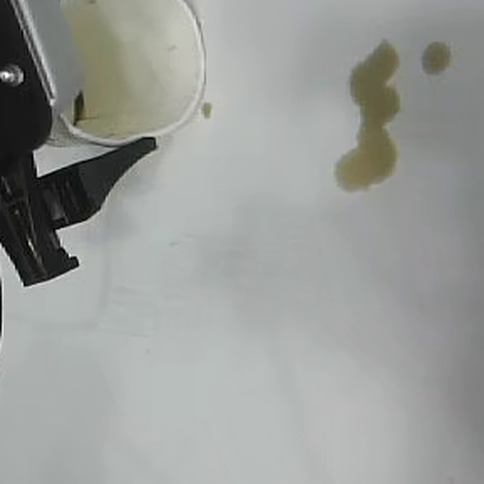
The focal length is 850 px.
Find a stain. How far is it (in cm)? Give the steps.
Pixel: (367, 164)
Opposite edges: (363, 187), (385, 42)
Size in pixels = sqrt((385 - 363)^2 + (187 - 42)^2) = 147 px
Physical size: about 6.0 cm
Distance = focal length * physical size / size in pixels = 850 * 6.0 / 147 = 34.7 cm
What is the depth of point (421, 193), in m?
0.357
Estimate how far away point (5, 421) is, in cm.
60.5
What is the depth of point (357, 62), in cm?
37.1
